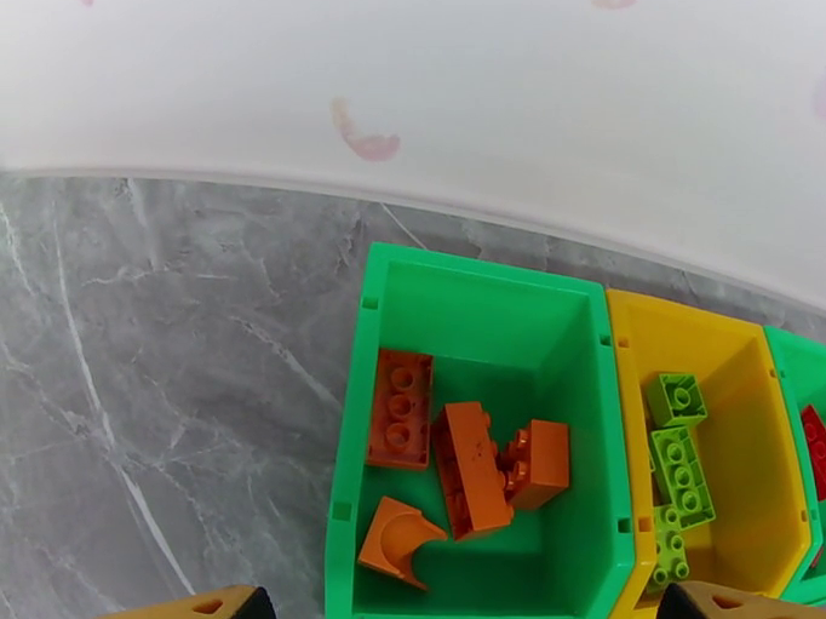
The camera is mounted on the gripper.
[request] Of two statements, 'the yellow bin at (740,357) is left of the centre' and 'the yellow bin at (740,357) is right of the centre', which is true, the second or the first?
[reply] The second
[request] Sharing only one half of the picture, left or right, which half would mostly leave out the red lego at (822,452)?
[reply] Left
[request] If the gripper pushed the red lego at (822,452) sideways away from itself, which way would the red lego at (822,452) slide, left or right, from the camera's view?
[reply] Right
